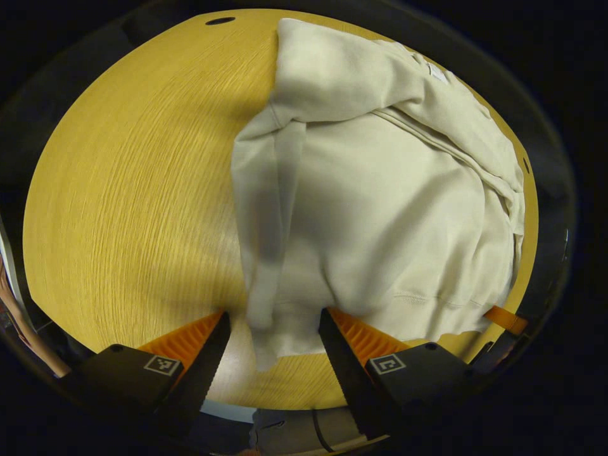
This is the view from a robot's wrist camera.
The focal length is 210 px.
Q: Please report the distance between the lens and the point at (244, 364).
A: 12.3 cm
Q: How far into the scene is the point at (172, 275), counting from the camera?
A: 10.3 cm
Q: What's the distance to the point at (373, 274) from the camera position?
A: 11.3 cm
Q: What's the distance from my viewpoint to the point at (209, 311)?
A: 11.1 cm
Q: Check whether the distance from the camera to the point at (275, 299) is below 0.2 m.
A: yes
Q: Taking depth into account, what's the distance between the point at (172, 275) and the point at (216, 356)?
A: 6.2 cm
